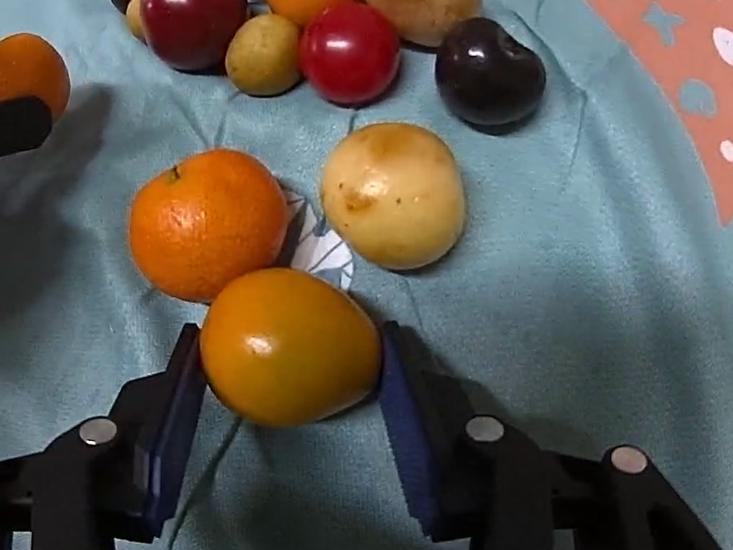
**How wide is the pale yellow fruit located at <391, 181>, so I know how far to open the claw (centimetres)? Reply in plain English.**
To fit around the pale yellow fruit located at <391, 181>, the fingers should spread 3.5 centimetres.

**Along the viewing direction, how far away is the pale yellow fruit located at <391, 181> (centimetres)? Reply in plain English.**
The depth of the pale yellow fruit located at <391, 181> is 10.9 centimetres.

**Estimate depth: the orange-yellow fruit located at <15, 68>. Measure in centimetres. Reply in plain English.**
Looking through the camera, the orange-yellow fruit located at <15, 68> is about 14.8 centimetres away.

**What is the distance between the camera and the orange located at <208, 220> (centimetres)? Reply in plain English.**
The distance between the lens and the orange located at <208, 220> is 12.0 centimetres.

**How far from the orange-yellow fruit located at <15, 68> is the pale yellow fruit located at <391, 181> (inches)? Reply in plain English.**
The estimated distance from the orange-yellow fruit located at <15, 68> to the pale yellow fruit located at <391, 181> is 5.2 inches.

